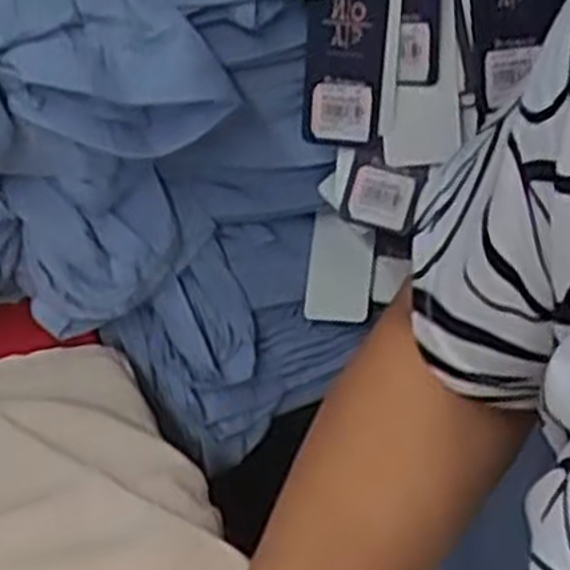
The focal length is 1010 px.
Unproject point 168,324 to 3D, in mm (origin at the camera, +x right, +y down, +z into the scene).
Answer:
(-77, 26, 666)

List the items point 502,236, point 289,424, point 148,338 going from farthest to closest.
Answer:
1. point 289,424
2. point 148,338
3. point 502,236

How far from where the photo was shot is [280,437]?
2.433 feet

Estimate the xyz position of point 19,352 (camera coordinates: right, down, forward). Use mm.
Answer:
(-161, 41, 612)

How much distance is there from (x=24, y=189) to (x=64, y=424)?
0.437ft

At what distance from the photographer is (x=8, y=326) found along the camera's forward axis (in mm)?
625

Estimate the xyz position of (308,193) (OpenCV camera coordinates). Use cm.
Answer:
(1.6, -6.1, 68.8)

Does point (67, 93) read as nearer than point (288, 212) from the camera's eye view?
Yes

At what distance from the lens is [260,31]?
590 millimetres

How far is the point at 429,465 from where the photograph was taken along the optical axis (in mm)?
371

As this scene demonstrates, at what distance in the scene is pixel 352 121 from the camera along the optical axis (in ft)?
1.955

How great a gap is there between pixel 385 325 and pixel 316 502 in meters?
0.083

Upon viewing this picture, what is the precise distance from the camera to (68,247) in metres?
0.588

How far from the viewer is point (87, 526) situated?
50.0cm

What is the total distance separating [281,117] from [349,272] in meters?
0.122

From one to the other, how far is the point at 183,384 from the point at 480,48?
0.926 feet

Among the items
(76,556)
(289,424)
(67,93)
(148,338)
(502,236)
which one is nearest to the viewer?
(502,236)

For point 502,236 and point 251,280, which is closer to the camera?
point 502,236

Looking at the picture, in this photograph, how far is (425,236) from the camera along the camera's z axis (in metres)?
0.396

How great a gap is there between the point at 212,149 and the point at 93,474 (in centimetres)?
22.7

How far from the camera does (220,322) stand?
671 mm

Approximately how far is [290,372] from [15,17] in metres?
0.313
